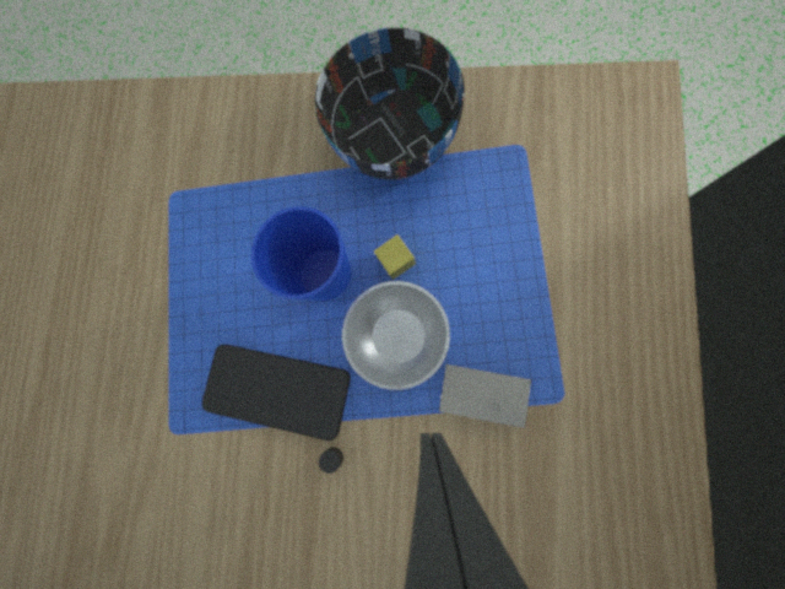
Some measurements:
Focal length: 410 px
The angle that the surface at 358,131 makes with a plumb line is 90 degrees.
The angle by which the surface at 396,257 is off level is 0 degrees.
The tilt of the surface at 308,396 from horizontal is 0 degrees.
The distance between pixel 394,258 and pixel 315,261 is 87 millimetres.
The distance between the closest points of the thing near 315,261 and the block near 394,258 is 25 millimetres.
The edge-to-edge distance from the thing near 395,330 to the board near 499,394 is 11 millimetres.
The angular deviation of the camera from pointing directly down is 11 degrees.
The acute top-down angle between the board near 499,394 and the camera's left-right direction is 10 degrees.
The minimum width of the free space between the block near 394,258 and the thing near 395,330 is 9 millimetres.
